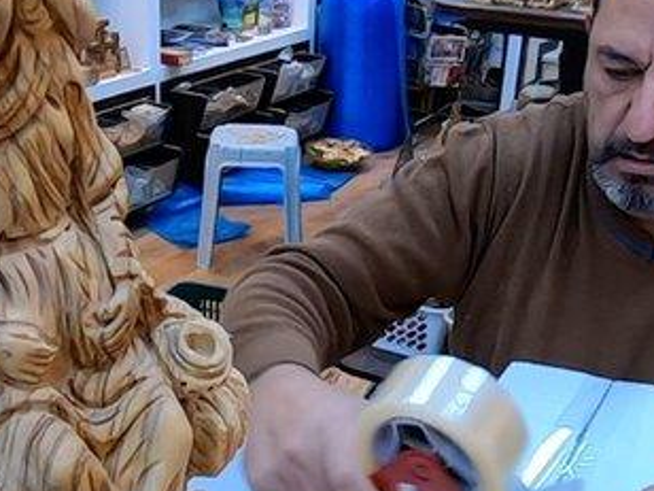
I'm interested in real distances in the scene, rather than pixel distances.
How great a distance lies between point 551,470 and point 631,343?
0.58 m

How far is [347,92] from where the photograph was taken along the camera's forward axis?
6333 mm

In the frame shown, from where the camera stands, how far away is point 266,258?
1.75 m

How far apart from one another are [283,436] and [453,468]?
0.36 meters

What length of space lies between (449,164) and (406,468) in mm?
975

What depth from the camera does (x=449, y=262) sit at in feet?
5.81

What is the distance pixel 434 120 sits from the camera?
6.76 metres

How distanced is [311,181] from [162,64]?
0.98 metres

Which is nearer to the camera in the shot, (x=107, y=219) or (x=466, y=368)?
(x=466, y=368)

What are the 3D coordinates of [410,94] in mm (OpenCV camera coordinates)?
(491, -901, 6741)

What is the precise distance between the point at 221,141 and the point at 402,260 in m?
2.64

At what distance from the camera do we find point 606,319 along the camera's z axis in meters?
1.64

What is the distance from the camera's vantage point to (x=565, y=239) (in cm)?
169

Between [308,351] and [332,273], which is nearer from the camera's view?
[308,351]

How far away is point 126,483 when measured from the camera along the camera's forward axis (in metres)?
0.94

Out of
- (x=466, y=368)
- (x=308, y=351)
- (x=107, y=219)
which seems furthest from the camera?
(x=308, y=351)

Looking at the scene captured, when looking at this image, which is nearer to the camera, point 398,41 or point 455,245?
point 455,245

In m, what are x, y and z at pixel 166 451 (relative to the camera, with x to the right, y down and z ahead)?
(-0.15, 0.19, 0.95)

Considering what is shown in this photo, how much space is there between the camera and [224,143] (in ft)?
14.0

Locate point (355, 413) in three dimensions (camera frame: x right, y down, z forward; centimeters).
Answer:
(3, 18, 112)

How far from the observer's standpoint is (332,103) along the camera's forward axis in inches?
250

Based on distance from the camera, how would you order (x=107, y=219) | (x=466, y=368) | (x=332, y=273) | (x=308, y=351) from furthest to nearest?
(x=332, y=273), (x=308, y=351), (x=107, y=219), (x=466, y=368)

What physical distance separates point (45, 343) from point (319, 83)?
18.3ft
